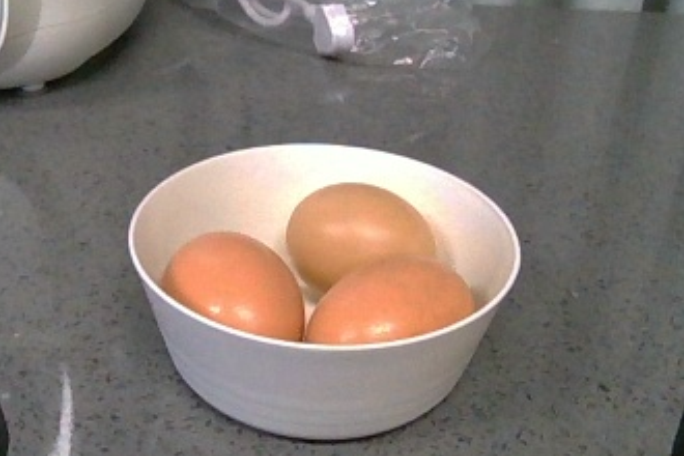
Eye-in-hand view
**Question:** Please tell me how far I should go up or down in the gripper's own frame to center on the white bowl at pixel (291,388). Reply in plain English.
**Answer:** The gripper's vertical error to the white bowl at pixel (291,388), expressed in its own frame, is 2.9 in down.

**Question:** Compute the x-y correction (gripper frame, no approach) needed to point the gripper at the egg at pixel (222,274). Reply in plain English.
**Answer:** Aligning the claw with the egg at pixel (222,274) in the gripper's own frame takes 0.7 in left and 2.4 in down.

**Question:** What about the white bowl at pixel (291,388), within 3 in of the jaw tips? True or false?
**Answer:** false

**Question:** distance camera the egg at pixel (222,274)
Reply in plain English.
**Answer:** Relative to the camera, the egg at pixel (222,274) sits at a depth of 9.5 in.

